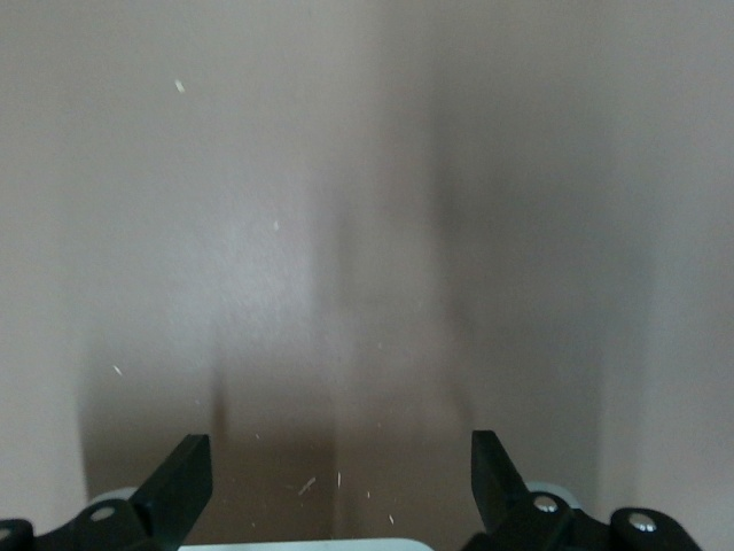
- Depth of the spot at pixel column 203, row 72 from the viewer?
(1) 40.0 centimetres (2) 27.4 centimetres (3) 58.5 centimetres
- (2) 27.4 centimetres
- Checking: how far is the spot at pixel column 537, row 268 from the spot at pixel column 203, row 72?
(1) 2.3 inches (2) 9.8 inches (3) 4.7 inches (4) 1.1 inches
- (2) 9.8 inches
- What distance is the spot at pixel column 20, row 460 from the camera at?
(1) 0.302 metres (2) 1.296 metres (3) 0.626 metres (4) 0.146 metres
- (1) 0.302 metres
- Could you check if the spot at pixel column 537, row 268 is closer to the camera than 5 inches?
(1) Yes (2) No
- (2) No
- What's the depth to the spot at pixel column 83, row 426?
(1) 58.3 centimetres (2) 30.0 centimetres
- (2) 30.0 centimetres
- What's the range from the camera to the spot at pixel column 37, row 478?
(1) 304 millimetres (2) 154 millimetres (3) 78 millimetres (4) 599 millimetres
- (1) 304 millimetres
